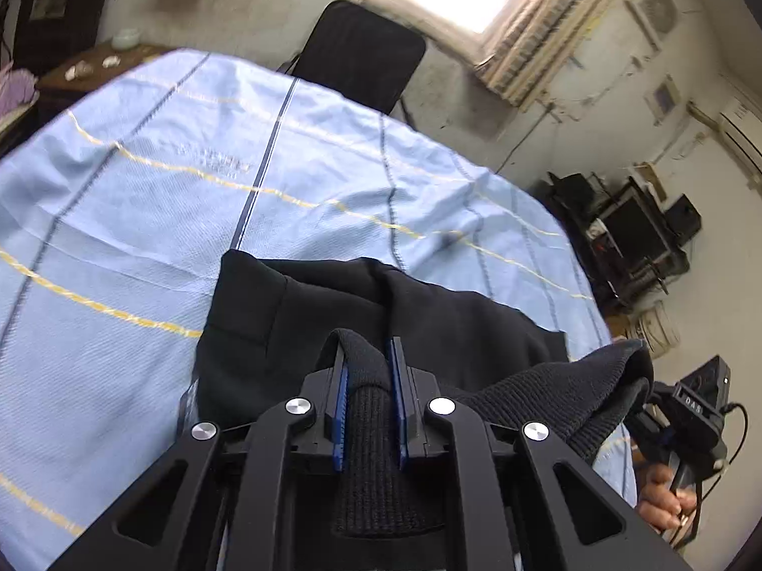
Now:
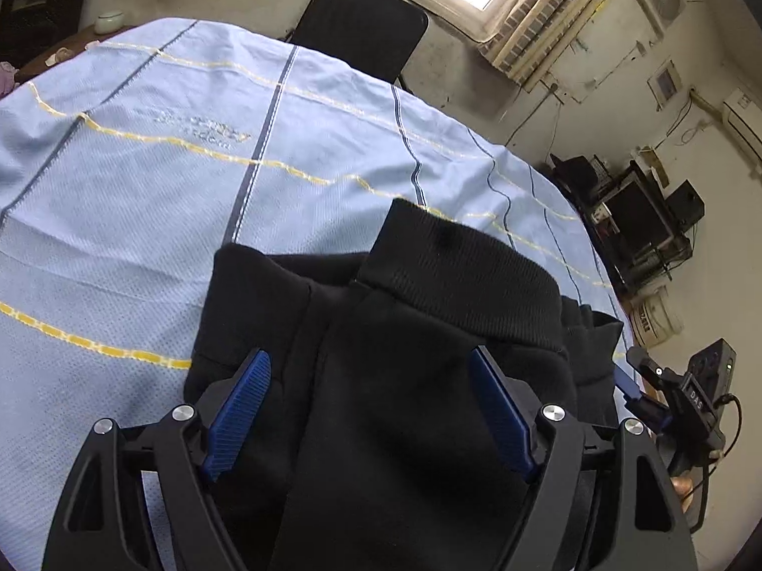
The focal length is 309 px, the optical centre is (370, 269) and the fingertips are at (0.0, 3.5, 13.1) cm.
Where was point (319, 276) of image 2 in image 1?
[296, 275]
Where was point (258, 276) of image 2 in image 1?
[250, 272]
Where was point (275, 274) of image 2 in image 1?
[263, 271]
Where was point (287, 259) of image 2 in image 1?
[273, 262]
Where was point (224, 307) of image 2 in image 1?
[226, 292]
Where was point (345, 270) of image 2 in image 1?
[316, 272]
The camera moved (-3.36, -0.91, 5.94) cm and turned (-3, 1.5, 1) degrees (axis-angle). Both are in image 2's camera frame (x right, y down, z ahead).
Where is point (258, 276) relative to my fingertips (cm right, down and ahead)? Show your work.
Same point in image 1: (250, 272)
Lens distortion: too large to triangulate
Depth ≈ 12.0 cm
Right of the camera ≈ -4.5 cm
Down from the camera ≈ 0.3 cm
From the fingertips = (right, down, depth) − fingertips = (-4.5, 0.3, 12.0) − (0.0, 3.5, 13.1) = (-4.5, -3.2, -1.1) cm
Would closing now pinch that exact spot? no
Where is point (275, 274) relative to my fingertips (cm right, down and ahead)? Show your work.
Same point in image 1: (263, 271)
Lens distortion: too large to triangulate
Depth ≈ 12.3 cm
Right of the camera = (x − centre x) × depth / focal length = (275 − 370) × 12.3 / 309 = -3.8 cm
Down from the camera = (y − centre y) × depth / focal length = (274 − 269) × 12.3 / 309 = 0.2 cm
From the fingertips = (right, down, depth) − fingertips = (-3.8, 0.2, 12.3) − (0.0, 3.5, 13.1) = (-3.8, -3.3, -0.8) cm
Would closing now pinch that exact spot? no
